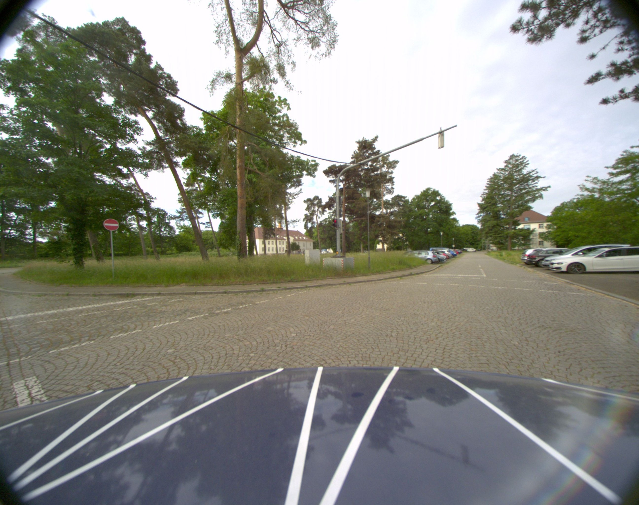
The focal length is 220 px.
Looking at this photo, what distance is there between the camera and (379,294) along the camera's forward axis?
842 cm

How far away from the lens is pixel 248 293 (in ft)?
30.9

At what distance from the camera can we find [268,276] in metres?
11.6

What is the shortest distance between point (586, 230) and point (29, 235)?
10302cm

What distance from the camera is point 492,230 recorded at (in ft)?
240

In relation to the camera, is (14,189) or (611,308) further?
(14,189)

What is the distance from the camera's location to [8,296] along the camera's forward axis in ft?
33.9

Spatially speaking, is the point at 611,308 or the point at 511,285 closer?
the point at 611,308

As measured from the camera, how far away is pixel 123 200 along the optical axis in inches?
576

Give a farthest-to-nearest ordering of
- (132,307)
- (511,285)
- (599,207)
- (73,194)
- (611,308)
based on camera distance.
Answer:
1. (599,207)
2. (73,194)
3. (511,285)
4. (132,307)
5. (611,308)

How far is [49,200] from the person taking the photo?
11.5 m

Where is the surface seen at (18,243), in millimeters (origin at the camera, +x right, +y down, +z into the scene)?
(-74342, -2690, 55217)

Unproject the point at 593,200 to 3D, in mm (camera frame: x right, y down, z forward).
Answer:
(23342, -4632, 19217)

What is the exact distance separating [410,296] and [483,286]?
3.99m

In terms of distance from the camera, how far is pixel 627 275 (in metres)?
11.4

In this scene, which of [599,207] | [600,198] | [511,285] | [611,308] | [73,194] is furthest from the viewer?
[599,207]

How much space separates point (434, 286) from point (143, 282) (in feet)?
44.7

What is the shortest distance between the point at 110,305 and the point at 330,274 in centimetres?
924

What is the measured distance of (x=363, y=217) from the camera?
1108 inches

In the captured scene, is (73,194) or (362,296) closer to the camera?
(362,296)

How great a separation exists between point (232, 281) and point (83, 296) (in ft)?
19.0

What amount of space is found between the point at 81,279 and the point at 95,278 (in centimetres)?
64

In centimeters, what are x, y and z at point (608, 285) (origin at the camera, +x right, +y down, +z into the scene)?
(1164, 125, 909)
